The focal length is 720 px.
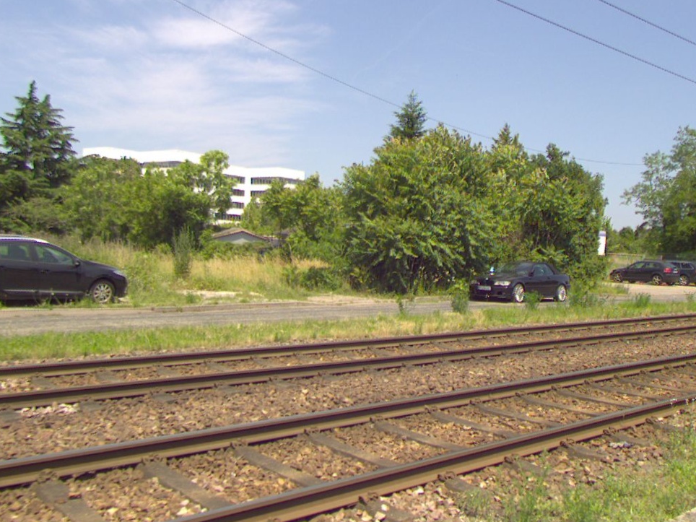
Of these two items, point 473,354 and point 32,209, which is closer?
point 473,354

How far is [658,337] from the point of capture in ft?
44.5

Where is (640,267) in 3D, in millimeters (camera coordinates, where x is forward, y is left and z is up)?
(43489, -17781, -397)

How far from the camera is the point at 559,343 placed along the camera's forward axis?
11.9 meters

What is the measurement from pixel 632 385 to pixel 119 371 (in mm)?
6184

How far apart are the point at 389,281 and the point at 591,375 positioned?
46.8ft

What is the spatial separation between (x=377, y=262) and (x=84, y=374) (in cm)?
1587

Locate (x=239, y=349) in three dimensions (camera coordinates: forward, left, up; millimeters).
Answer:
(9645, 1465, -1143)

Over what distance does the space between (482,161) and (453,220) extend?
12.4 ft

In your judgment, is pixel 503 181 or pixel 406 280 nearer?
pixel 406 280

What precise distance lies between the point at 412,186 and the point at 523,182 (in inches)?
362

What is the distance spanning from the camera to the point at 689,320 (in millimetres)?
17084

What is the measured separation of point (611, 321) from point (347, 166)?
10.6m

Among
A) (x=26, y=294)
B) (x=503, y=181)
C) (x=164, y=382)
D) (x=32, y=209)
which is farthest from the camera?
(x=32, y=209)

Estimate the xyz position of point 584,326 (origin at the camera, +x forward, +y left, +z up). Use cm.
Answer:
(1527, -506, -135)

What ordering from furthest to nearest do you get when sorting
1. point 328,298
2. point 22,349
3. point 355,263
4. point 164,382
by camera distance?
point 355,263 > point 328,298 > point 22,349 > point 164,382

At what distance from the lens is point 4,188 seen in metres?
79.6

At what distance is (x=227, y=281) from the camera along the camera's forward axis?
22.1 meters

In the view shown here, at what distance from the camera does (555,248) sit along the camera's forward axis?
29.5 meters

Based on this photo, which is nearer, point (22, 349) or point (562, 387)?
point (562, 387)

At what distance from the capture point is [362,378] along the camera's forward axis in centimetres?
805

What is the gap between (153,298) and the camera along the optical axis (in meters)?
18.1

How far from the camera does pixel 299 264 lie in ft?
88.0
